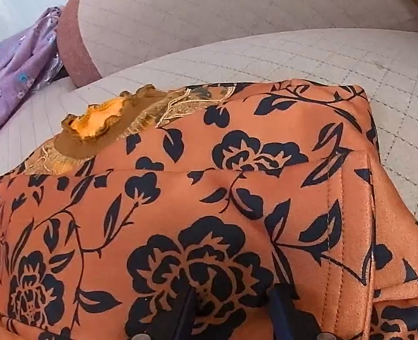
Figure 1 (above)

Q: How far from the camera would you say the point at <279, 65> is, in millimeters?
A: Approx. 260 mm
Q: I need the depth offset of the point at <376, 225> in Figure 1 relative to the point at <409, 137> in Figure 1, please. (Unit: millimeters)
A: Approx. -54 mm
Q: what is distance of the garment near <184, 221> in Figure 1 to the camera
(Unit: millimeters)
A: Approx. 139 mm
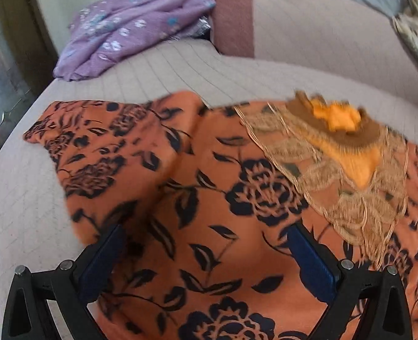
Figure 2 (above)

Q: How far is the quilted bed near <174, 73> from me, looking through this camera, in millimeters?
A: Approx. 283 mm
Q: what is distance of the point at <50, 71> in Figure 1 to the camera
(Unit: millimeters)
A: Approx. 484 mm
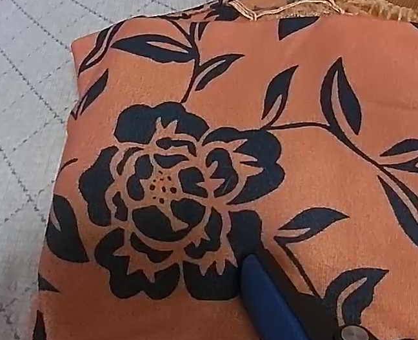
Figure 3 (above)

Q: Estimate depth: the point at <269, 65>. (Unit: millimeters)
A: Approx. 145 mm
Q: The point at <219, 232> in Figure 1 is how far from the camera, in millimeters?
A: Approx. 128 mm
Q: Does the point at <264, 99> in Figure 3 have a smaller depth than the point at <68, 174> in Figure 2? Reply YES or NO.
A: YES
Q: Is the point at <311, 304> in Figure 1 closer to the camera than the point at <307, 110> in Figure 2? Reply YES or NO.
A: YES
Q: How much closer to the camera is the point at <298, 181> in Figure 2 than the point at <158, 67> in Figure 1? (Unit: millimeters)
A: 206 mm
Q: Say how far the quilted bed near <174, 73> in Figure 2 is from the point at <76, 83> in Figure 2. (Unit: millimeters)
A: Approx. 244 mm
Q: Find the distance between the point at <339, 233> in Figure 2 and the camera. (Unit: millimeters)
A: Approx. 126 mm
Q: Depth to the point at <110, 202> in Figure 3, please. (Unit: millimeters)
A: Approx. 114 mm
